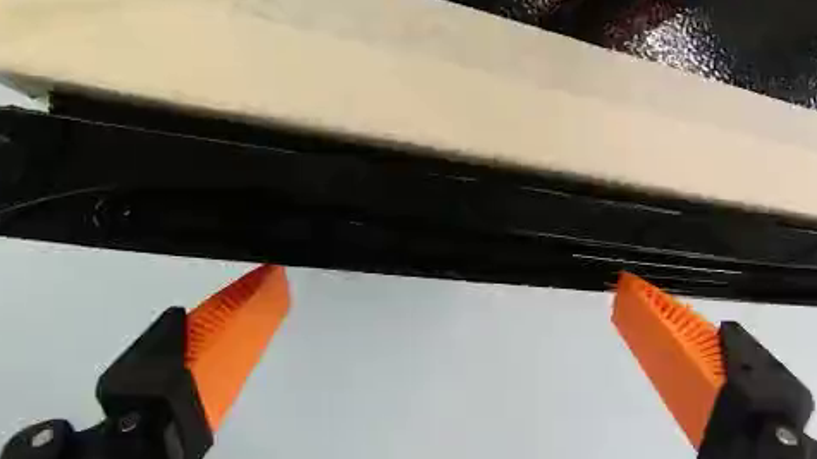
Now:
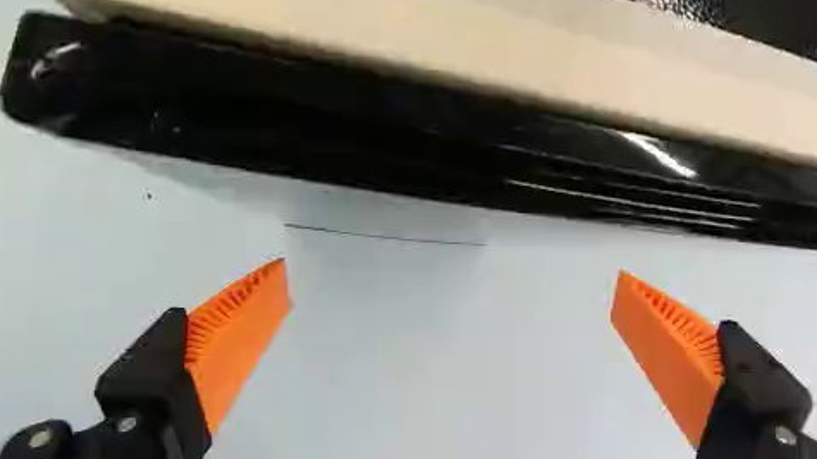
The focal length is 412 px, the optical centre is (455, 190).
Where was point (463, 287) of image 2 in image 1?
[456, 293]
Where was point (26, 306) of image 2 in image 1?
[12, 318]
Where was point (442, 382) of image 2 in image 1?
[435, 388]
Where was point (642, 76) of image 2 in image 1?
[635, 139]
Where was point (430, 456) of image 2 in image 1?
out of view
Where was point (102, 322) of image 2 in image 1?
[89, 333]
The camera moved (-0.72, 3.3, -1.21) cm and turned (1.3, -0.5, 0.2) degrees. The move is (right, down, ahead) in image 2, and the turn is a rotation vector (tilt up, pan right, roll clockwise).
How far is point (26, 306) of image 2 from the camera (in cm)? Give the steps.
In image 1: (12, 318)
Lens distortion: too large to triangulate
Estimated depth ≈ 68.2 cm
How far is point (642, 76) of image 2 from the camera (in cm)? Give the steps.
In image 1: (635, 139)
Lens distortion: small
With the camera's turn undone = (635, 139) rotated by (-1.3, 0.5, -0.2) degrees = (639, 148)
Disparity in y = 148 - 76 = 72 px
Pixels from centre = 148 - 190 = -42 px
Depth = (focal length * move down - pixels from centre * move ahead) / disparity = (412 * 3.3 - (-42) * (-1.21)) / 72 = (1359.6 - 50.82) / 72 = 1308.78 / 72 = 18.2 cm
